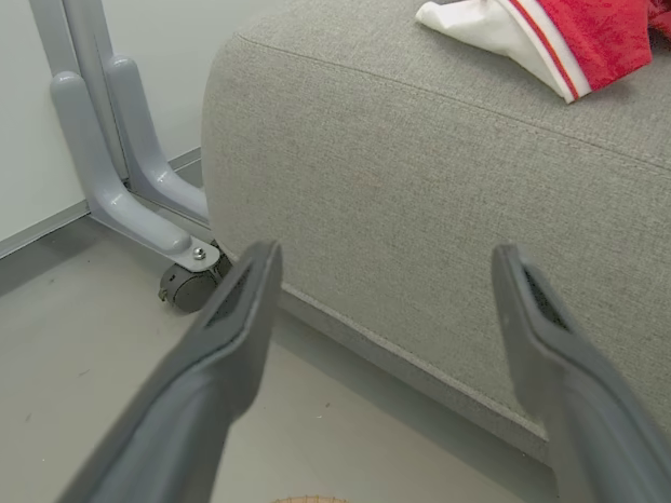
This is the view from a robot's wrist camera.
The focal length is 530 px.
What depth does the camera see the clothing at (x=565, y=1) at in centimeters?
Answer:
29 cm
Which of these two is further from the camera: the spot at (x=520, y=26), the spot at (x=163, y=277)?
Answer:
The spot at (x=163, y=277)
Please tell me the depth of the grey seat at (x=599, y=235) as seen from the camera. Report lengths in centimeters.
Answer:
30 cm
The spot at (x=138, y=140) vs the spot at (x=63, y=95): is the first one farther from the camera?
Answer:
Yep
what is distance of the spot at (x=51, y=132) to the camera
Report lengths in centimeters.
Answer:
62 cm
What is the depth value of the spot at (x=374, y=201) in centimeters?
Answer:
38 cm
How far off is the spot at (x=379, y=221) from whoever took this picture in centimeters?
Answer:
38 cm
Measure the straight-line distance from the spot at (x=163, y=277) to the spot at (x=520, y=26). Report lengths in centimeters.
Answer:
47 cm
